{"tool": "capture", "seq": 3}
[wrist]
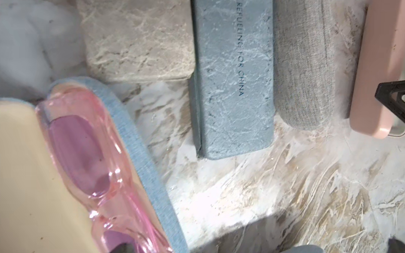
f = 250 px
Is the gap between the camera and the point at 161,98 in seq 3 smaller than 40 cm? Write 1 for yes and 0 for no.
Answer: 1
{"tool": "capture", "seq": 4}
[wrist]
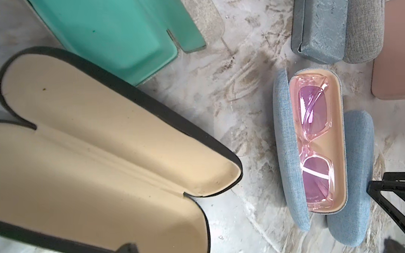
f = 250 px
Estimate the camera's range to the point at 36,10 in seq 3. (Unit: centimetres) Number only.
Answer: 17.8
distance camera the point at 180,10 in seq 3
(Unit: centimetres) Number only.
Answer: 17.2
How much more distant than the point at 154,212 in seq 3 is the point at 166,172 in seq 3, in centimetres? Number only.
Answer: 5.3
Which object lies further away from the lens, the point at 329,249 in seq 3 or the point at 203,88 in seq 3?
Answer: point at 329,249 in seq 3
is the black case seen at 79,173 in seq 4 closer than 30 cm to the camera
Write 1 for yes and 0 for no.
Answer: 1
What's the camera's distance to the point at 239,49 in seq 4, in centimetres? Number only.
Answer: 25.0
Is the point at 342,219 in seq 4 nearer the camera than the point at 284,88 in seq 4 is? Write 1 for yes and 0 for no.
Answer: 0
